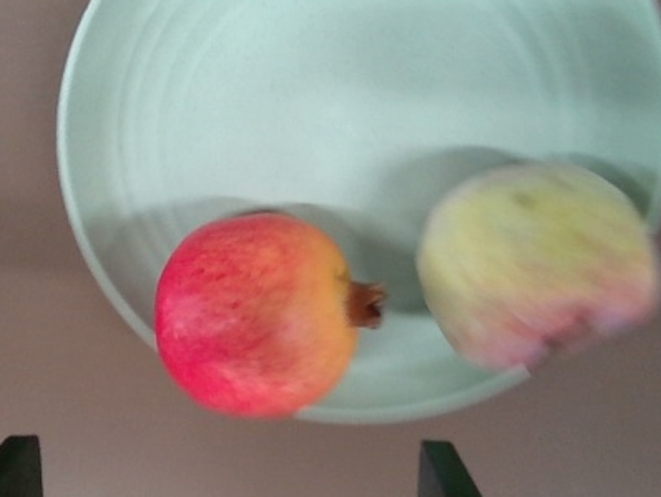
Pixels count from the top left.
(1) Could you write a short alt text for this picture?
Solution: Two round fruits rest on a pale green dish, seen from above by a gripper camera.
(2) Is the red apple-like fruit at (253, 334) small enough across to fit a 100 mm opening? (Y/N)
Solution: Y.
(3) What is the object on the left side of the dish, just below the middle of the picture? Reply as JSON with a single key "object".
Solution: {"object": "pomegranate"}
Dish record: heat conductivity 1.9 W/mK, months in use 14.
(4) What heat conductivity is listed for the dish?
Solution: 1.9 W/mK
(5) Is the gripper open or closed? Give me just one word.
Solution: Open
